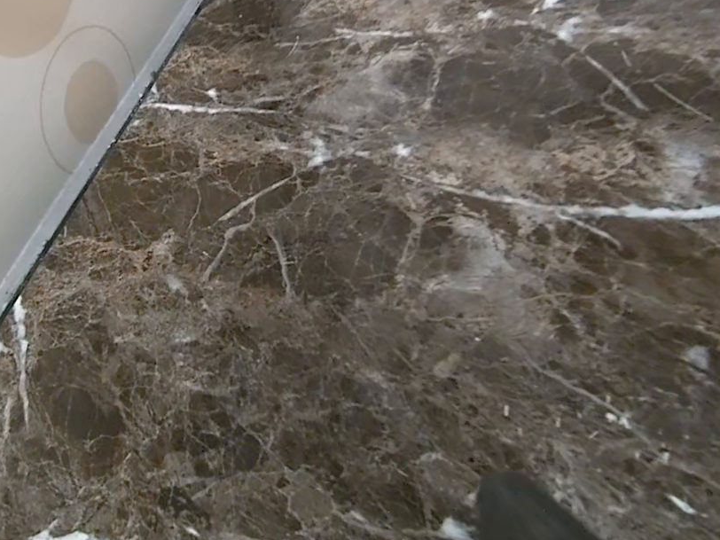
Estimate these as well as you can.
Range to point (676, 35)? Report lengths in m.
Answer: about 0.342 m
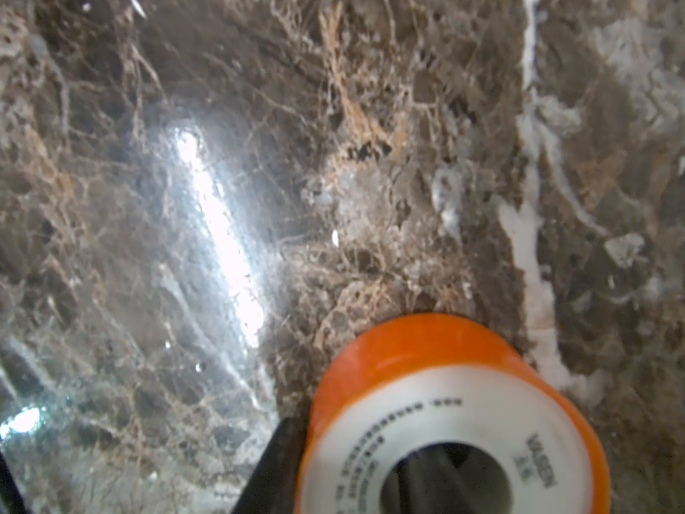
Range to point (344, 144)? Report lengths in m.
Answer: about 0.091 m
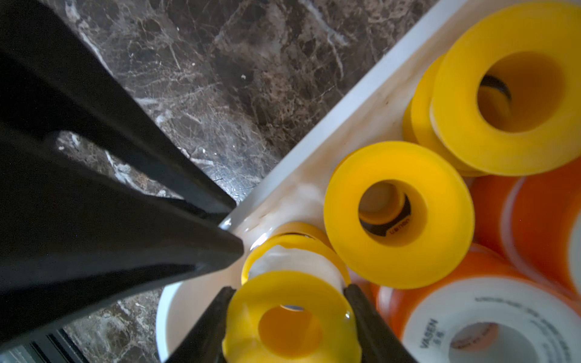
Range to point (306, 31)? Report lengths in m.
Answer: about 0.129 m
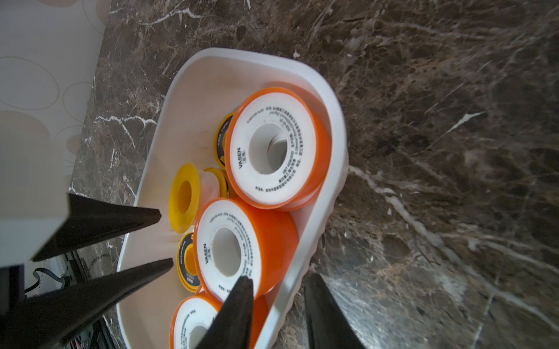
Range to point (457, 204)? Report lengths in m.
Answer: about 0.116 m
